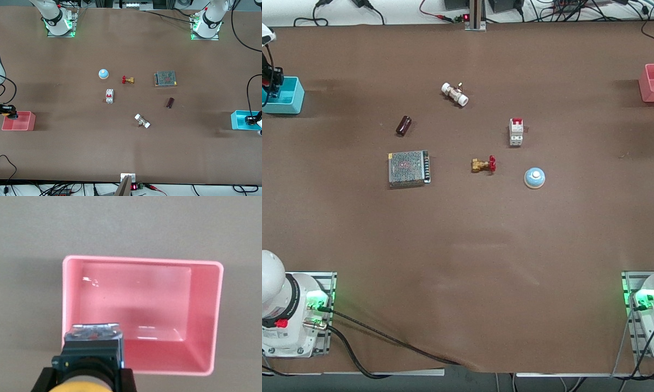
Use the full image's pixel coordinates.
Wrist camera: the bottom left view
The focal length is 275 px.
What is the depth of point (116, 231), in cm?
31.3
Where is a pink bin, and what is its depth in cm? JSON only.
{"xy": [201, 320], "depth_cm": 28.4}
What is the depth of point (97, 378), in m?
0.13
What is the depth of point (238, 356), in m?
0.33
